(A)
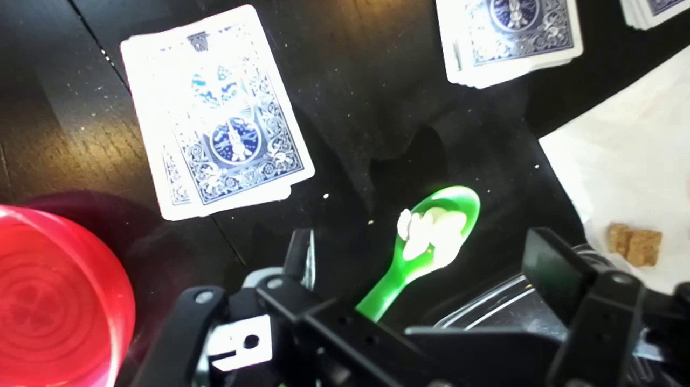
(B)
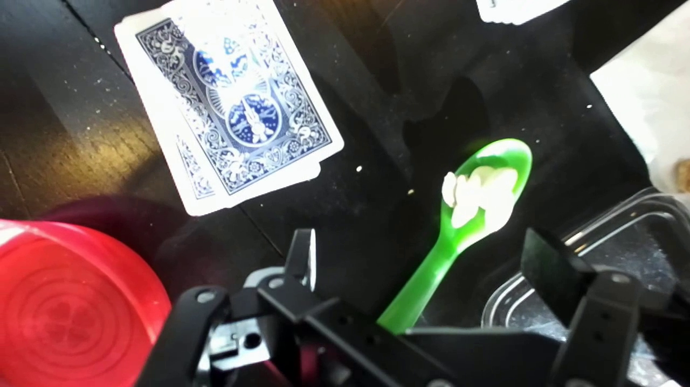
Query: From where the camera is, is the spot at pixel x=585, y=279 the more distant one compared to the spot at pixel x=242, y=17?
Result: No.
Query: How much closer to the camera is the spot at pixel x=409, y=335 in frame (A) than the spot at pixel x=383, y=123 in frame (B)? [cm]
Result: 8.9
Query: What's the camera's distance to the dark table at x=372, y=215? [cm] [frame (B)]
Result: 19.3
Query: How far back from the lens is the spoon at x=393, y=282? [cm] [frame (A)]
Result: 20.2
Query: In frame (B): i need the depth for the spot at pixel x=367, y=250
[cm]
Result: 19.6
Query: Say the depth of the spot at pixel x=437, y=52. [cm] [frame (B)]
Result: 18.1
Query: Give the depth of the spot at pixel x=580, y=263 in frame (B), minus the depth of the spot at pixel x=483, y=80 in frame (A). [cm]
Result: -7.2
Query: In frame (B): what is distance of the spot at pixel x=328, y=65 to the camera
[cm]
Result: 18.0
